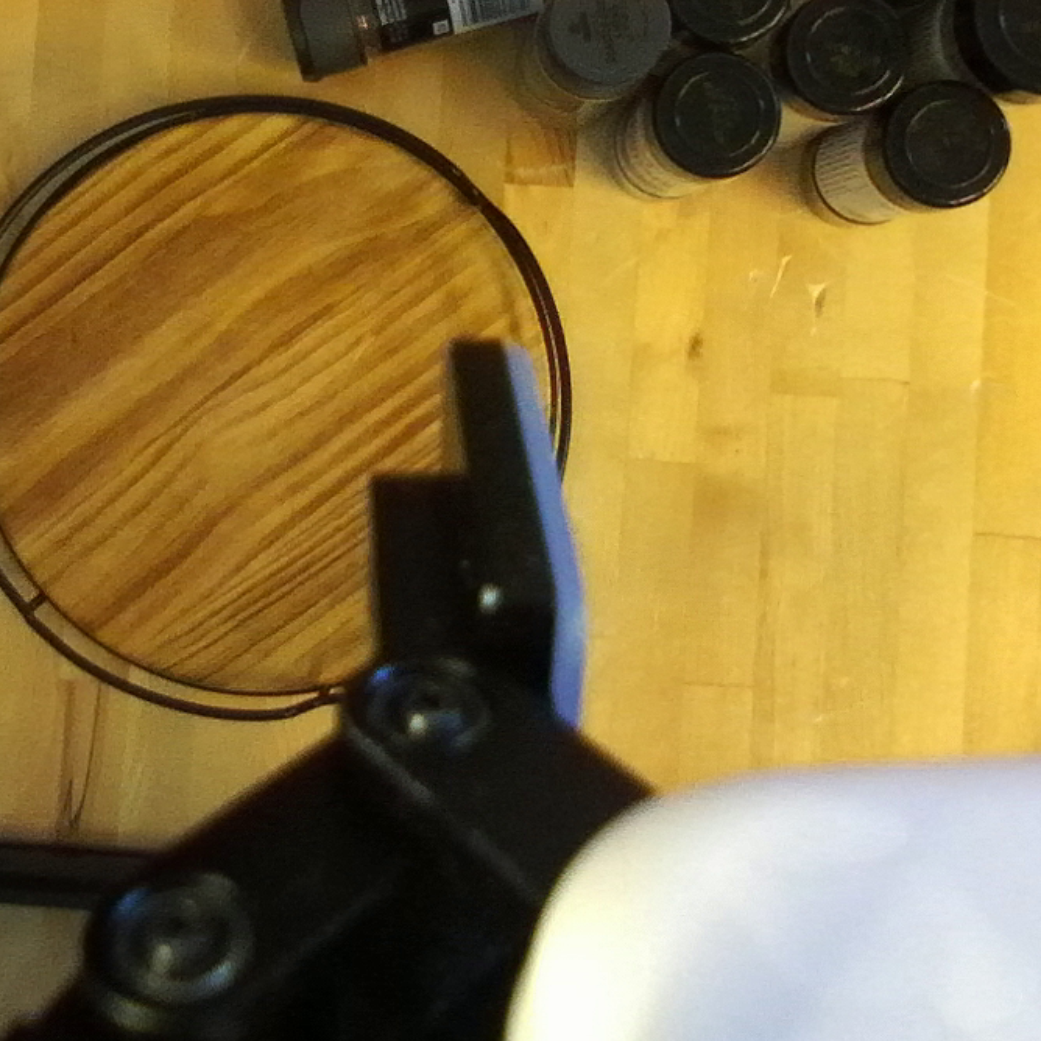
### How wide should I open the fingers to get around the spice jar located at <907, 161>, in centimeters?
Roughly 3.9 cm.

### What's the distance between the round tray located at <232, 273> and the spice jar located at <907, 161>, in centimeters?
Roughly 25.4 cm.

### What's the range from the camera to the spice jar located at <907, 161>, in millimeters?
Roughly 564 mm.

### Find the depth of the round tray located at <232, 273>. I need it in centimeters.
Roughly 64.7 cm.

